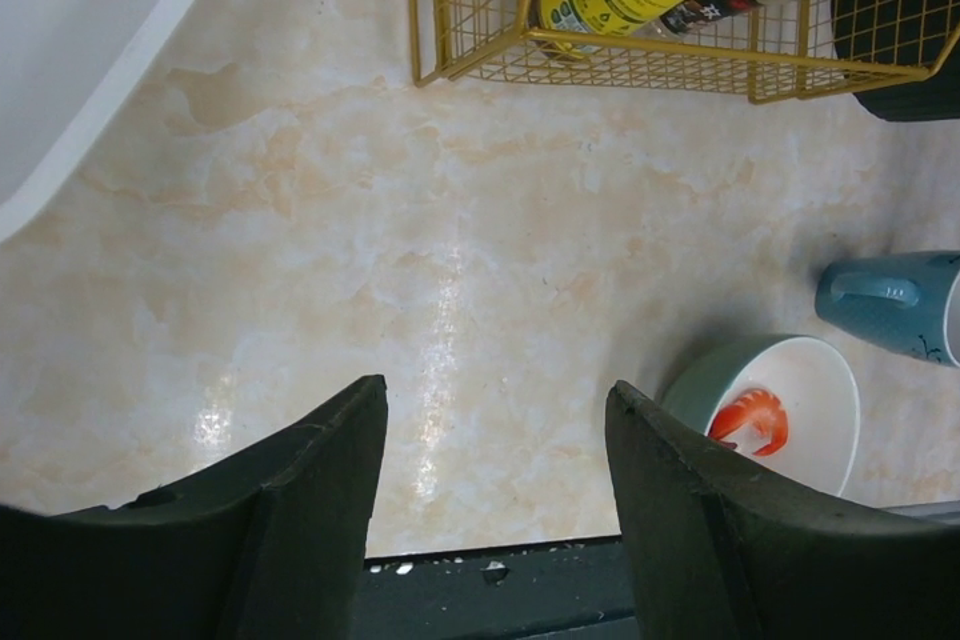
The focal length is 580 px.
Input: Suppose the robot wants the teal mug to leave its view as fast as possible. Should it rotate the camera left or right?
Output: left
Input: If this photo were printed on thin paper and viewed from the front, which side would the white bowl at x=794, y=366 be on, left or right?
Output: right
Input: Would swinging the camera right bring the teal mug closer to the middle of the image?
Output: yes
